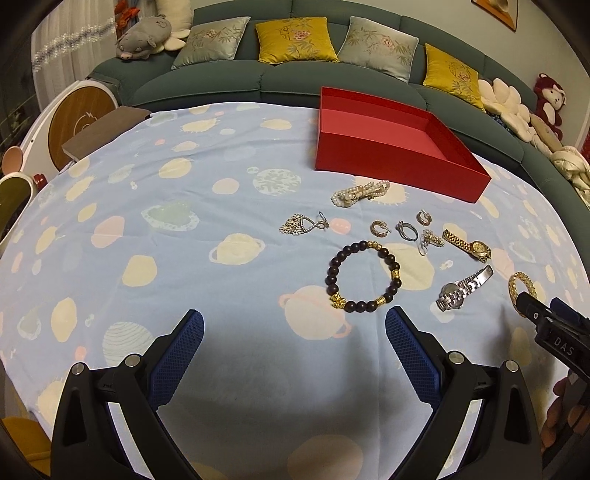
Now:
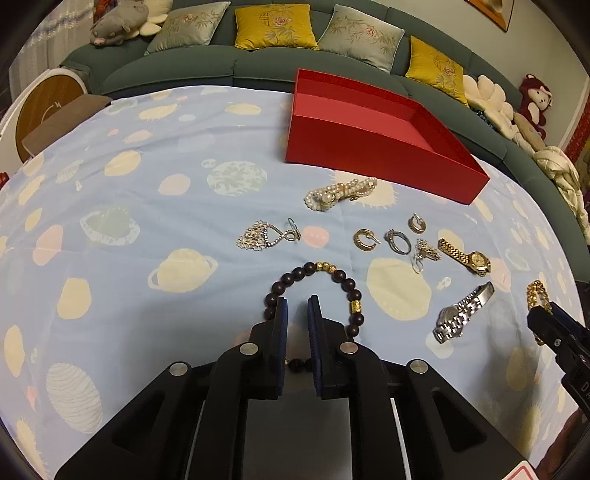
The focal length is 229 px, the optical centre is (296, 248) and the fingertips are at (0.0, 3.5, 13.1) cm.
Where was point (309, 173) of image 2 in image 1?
[335, 178]
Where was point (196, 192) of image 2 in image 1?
[244, 192]
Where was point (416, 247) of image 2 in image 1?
[422, 236]
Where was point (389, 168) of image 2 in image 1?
[401, 172]
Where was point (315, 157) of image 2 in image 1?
[339, 166]
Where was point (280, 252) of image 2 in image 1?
[313, 236]
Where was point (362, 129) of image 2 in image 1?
[379, 142]
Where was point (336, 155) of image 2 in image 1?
[356, 163]
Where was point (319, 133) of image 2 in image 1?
[342, 145]
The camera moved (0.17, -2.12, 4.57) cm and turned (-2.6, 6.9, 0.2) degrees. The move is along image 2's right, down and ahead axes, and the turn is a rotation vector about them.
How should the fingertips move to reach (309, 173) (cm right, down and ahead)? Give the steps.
In image 1: (335, 178)
Lens distortion: small
Without the rotation = (335, 178) rotated by (2.6, -6.9, -0.2) degrees = (307, 167)
Disparity in y = 167 - 173 = -6 px, too small to triangulate
Depth ≈ 19.9 cm
Right of the camera ≈ 1.2 cm
Down from the camera ≈ -6.7 cm
Offset = (right, down, depth) - fingertips = (1.2, -6.7, 19.9) - (0.0, 3.5, 13.1) = (1.2, -10.2, 6.8) cm
Between the fingers? no
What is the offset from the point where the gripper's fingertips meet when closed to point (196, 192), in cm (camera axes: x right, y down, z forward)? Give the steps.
In image 1: (244, 192)
Lens distortion: too large to triangulate
Depth ≈ 16.8 cm
Right of the camera ≈ -8.0 cm
Down from the camera ≈ -4.5 cm
Offset = (right, down, depth) - fingertips = (-8.0, -4.5, 16.8) - (0.0, 3.5, 13.1) = (-8.0, -8.0, 3.7) cm
Between the fingers? no
